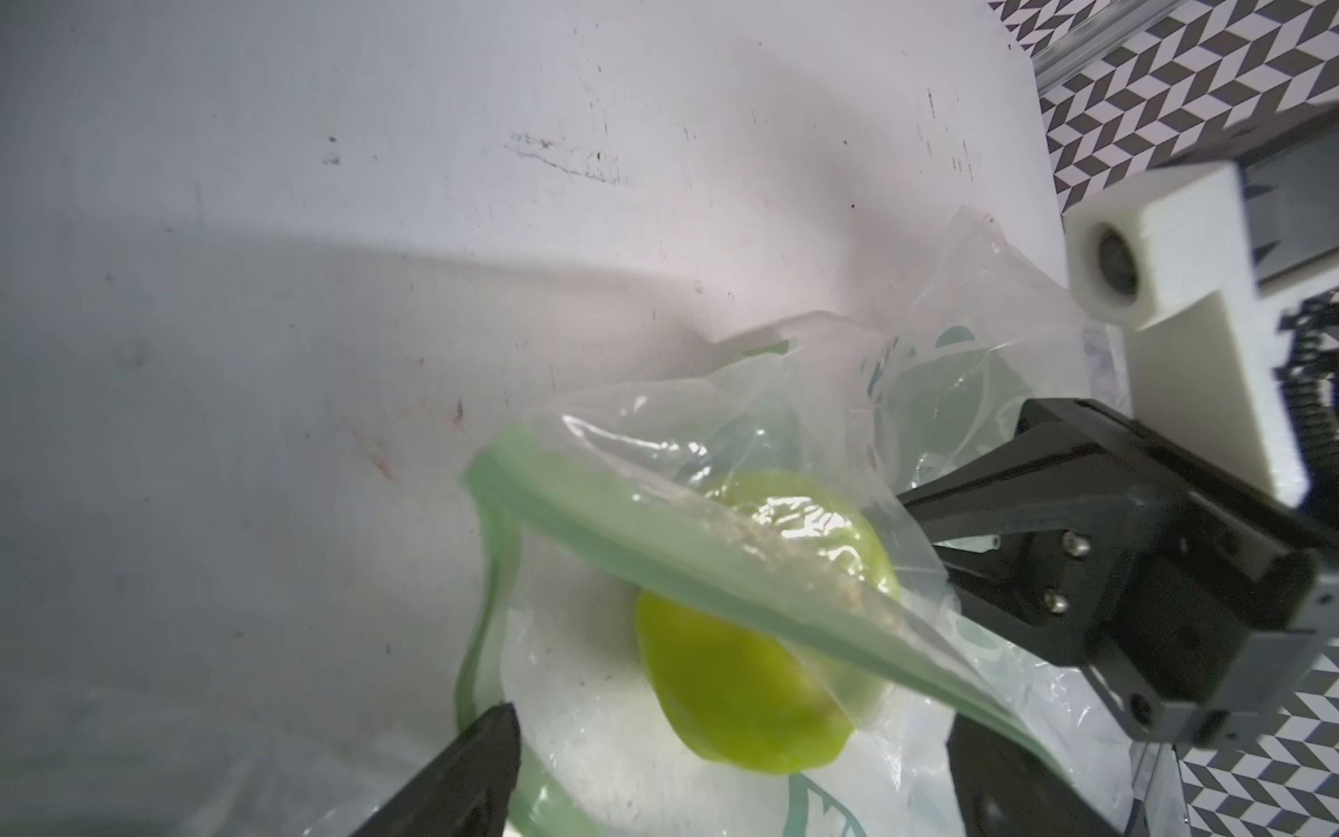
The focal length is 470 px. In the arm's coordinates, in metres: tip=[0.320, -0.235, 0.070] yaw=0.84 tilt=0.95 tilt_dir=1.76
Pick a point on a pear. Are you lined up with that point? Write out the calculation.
Pear: at (731, 688)
Spot straight below the gripper: (581, 660)
Offset right in the image ≈ 0.020 m
Offset up in the image ≈ -0.003 m
Image right, in the arm's axes = (cos(yaw), sin(yaw)) = (cos(0.84), sin(0.84)) = (0.667, 0.745)
Image up, in the arm's axes = (-sin(yaw), cos(yaw)) = (-0.745, 0.667)
Move = offset right × image right + offset up × image up = 0.020 × (0.667, 0.745) + (-0.003) × (-0.745, 0.667) = (0.016, 0.013) m
Target = tip + move = (0.320, -0.235) + (0.016, 0.013) = (0.336, -0.222) m
Distance to move = √(0.016² + 0.013²) = 0.021 m
Lined up (within 0.02 m)? 0.021 ≥ 0.02, so no
